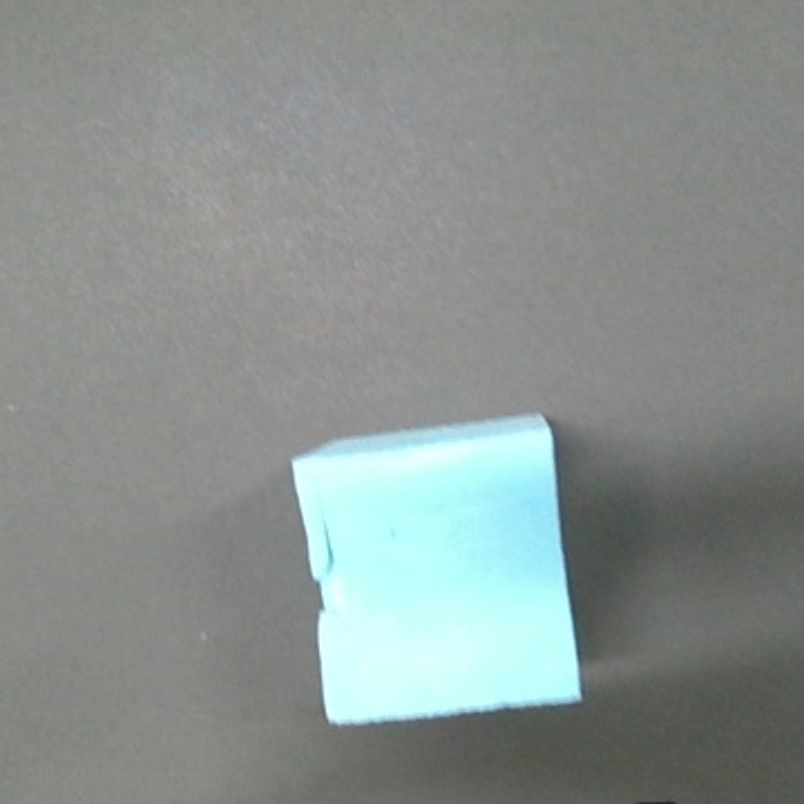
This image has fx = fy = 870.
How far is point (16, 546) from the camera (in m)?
0.256
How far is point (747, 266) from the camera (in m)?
0.229
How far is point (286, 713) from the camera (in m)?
0.260
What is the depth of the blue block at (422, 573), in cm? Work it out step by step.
Actual span ≈ 5.3 cm
Edge pixels: (320, 585), (562, 557)
Span in the image = √((562 − 320)² + (585 − 557)²) = 244 px
Distance from the camera = focal length × actual span ÷ span in the image = 870 × 5.3 ÷ 244 = 18.9 cm
